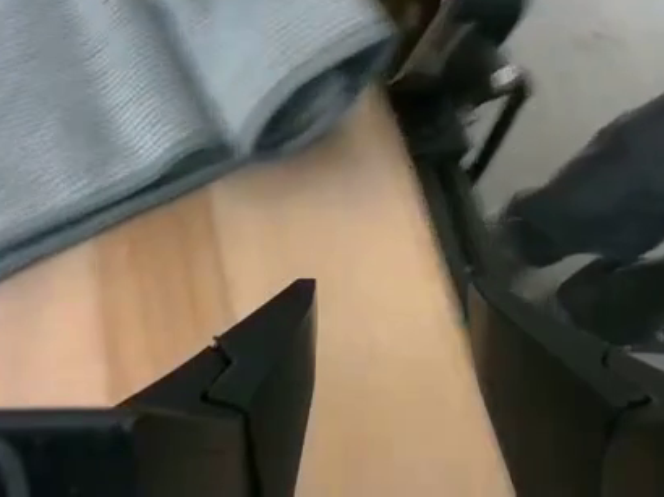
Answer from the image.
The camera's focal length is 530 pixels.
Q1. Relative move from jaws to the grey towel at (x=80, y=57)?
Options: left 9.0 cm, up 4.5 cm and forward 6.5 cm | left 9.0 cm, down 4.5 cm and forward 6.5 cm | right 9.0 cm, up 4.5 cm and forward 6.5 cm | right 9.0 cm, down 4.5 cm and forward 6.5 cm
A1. left 9.0 cm, up 4.5 cm and forward 6.5 cm

